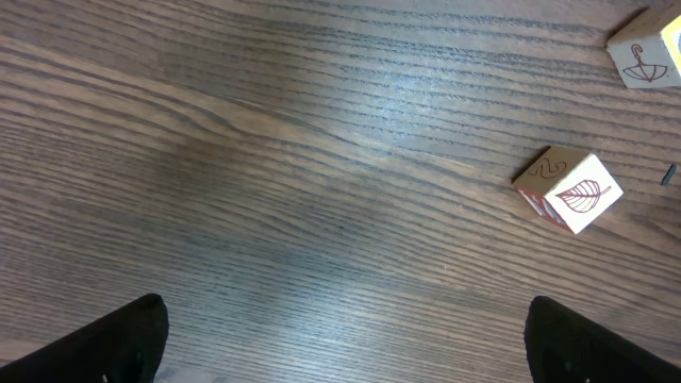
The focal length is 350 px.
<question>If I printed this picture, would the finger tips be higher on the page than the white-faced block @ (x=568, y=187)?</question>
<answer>no</answer>
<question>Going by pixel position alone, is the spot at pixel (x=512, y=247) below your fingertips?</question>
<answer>no</answer>
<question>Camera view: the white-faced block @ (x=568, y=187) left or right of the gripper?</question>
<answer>right</answer>
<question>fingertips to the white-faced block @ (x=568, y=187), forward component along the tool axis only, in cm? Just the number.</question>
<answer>7.8</answer>
